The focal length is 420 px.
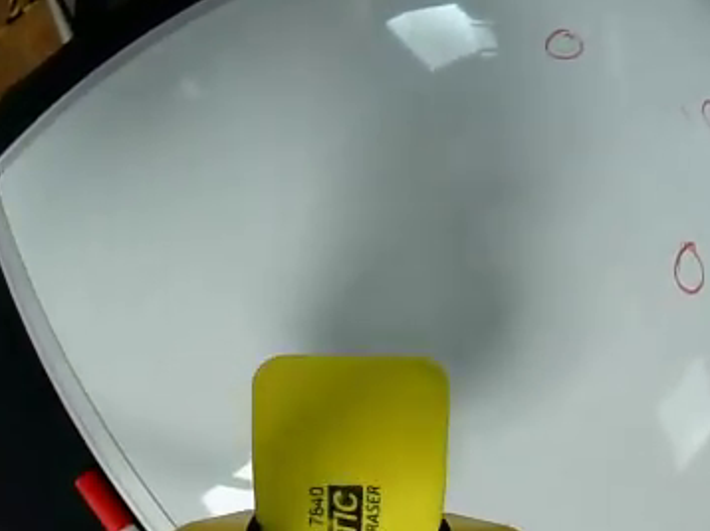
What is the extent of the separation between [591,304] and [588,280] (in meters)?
0.013

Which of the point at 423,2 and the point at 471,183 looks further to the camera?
the point at 423,2

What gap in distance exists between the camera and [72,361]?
0.183m

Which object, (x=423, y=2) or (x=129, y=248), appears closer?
(x=129, y=248)

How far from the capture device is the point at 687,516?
0.177 m

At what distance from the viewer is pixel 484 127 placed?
216 mm

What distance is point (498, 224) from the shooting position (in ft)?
0.675

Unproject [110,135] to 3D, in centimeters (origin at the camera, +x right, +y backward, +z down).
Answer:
(-14.1, -20.8, -8.3)

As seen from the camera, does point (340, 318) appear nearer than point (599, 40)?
Yes

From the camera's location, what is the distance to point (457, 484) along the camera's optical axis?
0.180 meters

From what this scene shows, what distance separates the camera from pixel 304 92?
216 millimetres

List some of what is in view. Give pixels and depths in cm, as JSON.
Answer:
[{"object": "eraser", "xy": [352, 508], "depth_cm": 8.4}]

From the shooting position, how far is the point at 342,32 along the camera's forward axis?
0.226m

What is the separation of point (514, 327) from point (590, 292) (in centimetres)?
5.2

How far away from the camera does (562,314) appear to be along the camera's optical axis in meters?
0.199

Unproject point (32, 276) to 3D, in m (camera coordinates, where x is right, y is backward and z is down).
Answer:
(-0.186, -0.191, -0.003)

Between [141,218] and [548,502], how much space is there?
0.866 ft

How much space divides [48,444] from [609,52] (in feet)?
1.471
